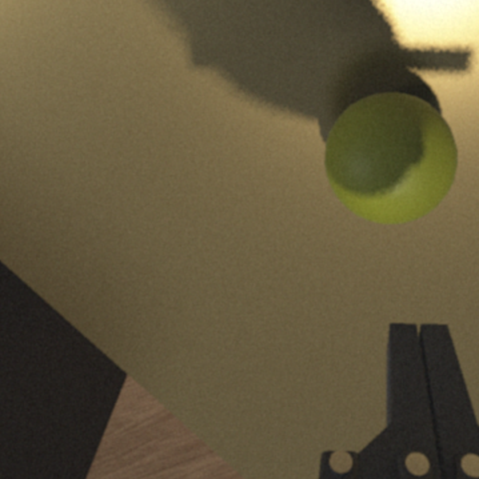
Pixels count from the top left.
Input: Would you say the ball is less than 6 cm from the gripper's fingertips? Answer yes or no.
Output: No.
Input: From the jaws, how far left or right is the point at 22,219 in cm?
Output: 19.1 cm to the left to line up with the point at 22,219.
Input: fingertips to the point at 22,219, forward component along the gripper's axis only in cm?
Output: Close to 14.2 cm.
